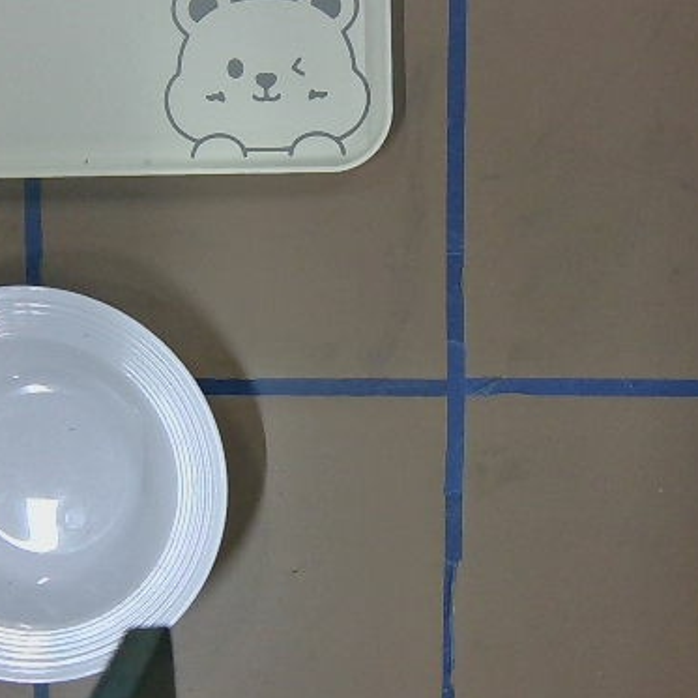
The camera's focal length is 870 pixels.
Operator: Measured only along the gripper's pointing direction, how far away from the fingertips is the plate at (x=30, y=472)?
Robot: 34.1 cm.
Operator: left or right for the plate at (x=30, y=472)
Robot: Left.
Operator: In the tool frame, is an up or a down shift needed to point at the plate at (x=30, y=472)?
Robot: Down.
